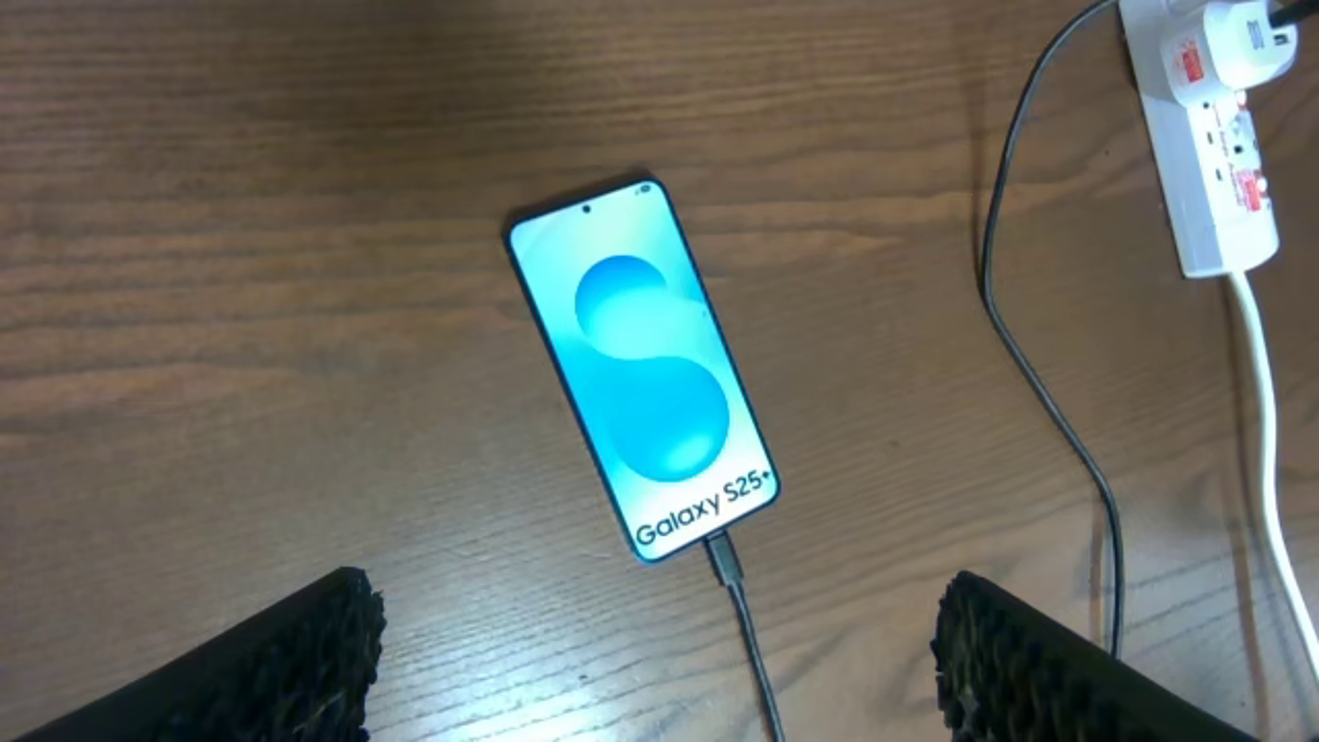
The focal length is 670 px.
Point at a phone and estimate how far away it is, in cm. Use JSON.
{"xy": [598, 244], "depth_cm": 28.7}
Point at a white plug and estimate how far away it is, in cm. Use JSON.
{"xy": [1206, 48], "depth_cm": 35.6}
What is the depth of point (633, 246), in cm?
29.2
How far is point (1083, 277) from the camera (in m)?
0.39
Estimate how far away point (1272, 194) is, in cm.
44.8
